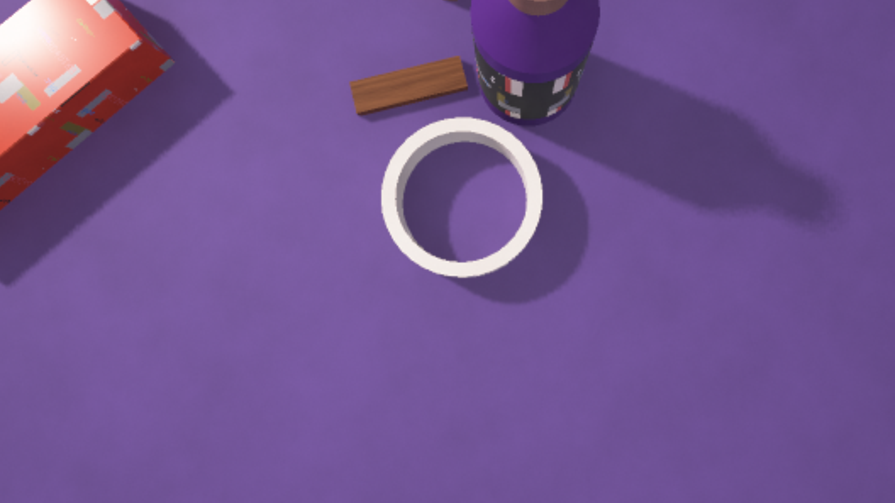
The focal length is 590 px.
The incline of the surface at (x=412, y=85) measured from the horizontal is 0 degrees.
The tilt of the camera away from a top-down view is 7 degrees.
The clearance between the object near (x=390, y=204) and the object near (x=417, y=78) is 1 inch.
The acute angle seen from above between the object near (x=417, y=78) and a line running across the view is 14 degrees.
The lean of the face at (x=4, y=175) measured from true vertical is 0 degrees.
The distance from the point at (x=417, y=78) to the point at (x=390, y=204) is 3 inches.
